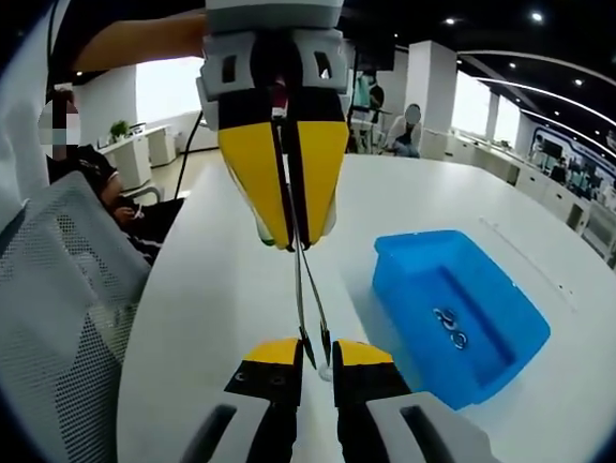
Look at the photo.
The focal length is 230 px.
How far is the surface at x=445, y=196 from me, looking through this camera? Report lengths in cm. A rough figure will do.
45 cm.
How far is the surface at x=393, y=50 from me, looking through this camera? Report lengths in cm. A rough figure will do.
123 cm.
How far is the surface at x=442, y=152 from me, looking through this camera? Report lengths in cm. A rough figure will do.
354 cm.
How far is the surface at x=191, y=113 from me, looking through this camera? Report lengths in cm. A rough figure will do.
346 cm.
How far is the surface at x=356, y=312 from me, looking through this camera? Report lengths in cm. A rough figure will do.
19 cm.
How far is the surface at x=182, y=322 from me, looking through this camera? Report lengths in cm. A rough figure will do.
17 cm.
